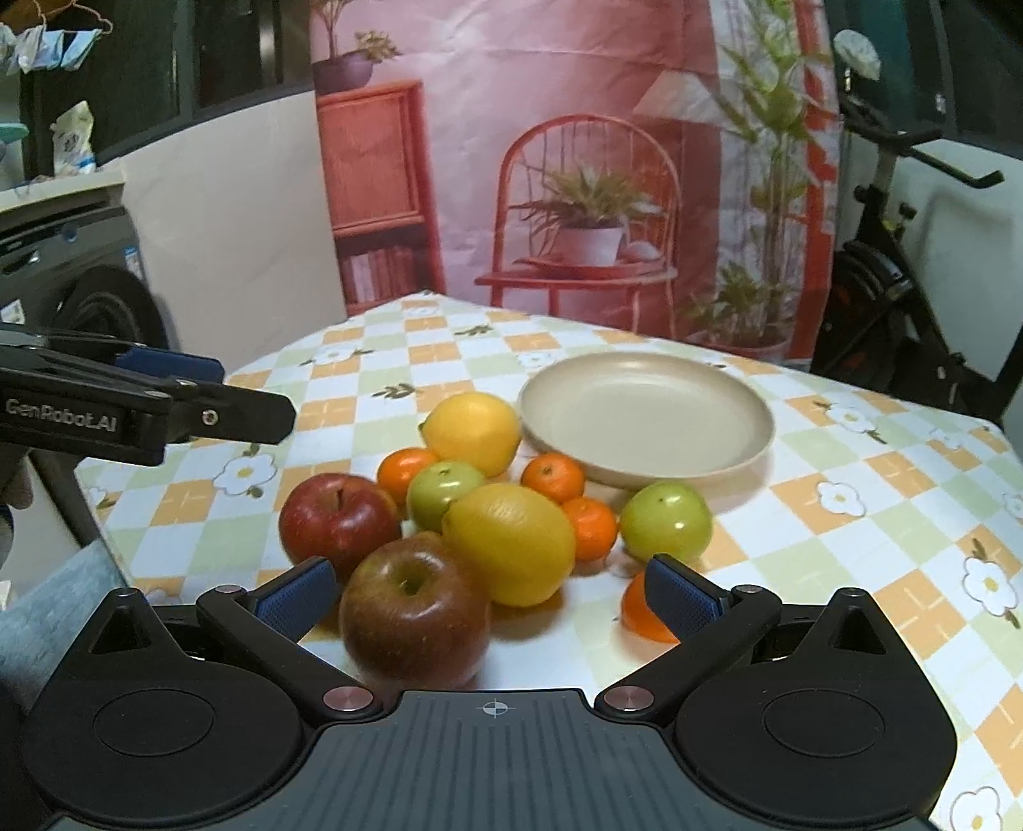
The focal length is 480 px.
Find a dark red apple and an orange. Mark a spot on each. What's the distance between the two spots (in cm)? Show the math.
Dark red apple: pixel (339, 518), depth ≈ 21.2 cm
Orange: pixel (594, 523), depth ≈ 24.2 cm
Difference in the image plane ≈ 12.4 cm
Depth difference = 24.2 − 21.2 = 3.0 cm
Distance = √(difference in the image plane² + depth difference²) = √(12.4² + 3.0²) = 12.8 cm
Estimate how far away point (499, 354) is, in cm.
51.0
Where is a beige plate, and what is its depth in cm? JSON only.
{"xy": [640, 419], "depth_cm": 36.7}
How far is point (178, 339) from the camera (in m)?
1.184
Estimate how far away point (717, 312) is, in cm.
105.6
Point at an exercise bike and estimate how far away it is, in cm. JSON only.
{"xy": [882, 341], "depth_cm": 93.2}
